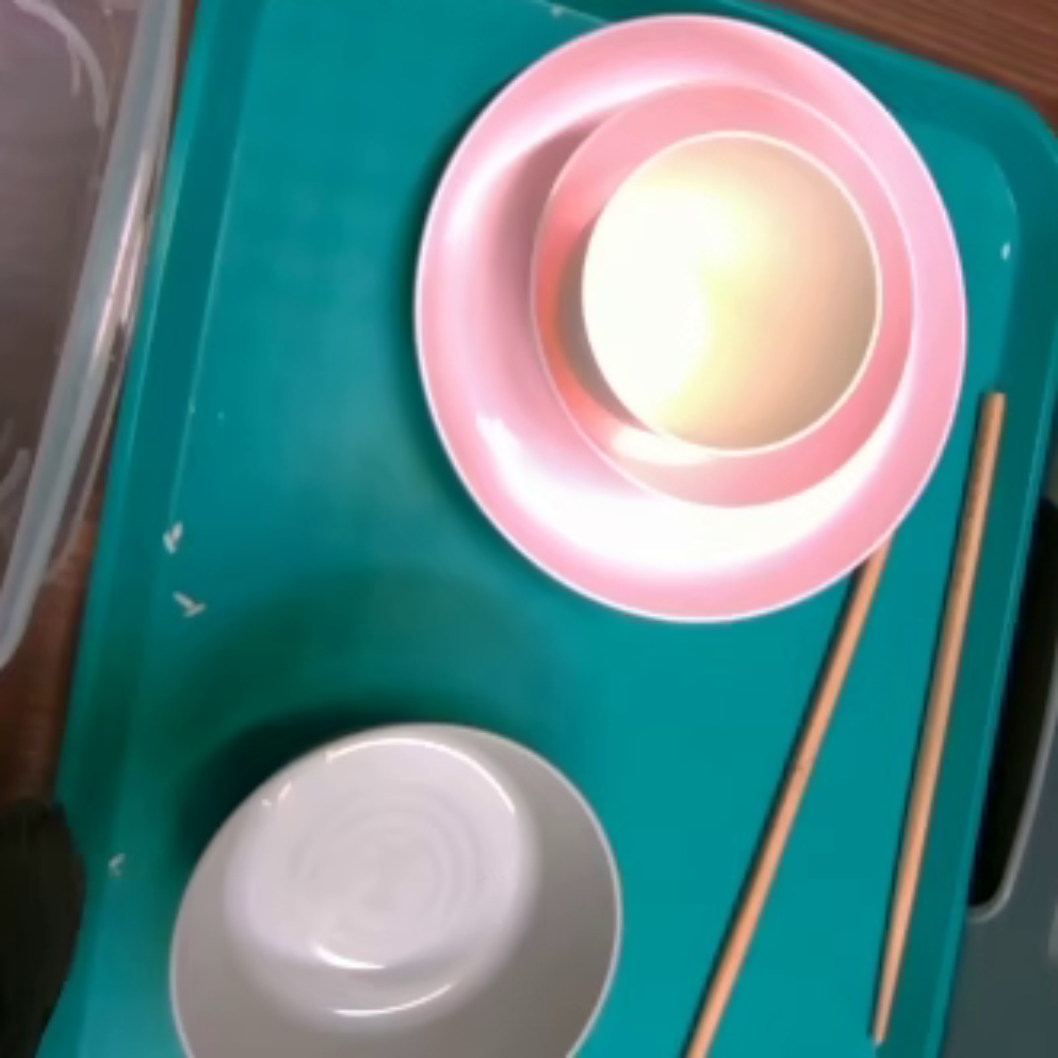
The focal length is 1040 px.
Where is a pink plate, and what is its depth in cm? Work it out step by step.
Location: (682, 560)
Endpoints: (690, 17), (690, 618)
Span in pixels = 618 − 17 = 601 px
True span ≈ 18.7 cm
Distance from the camera = focal length × true span / span in pixels = 1040 × 18.7 / 601 = 32.4 cm
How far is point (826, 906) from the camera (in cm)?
37.2
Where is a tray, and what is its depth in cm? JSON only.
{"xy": [375, 615], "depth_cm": 31.7}
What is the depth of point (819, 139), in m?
0.307
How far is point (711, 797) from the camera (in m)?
0.356
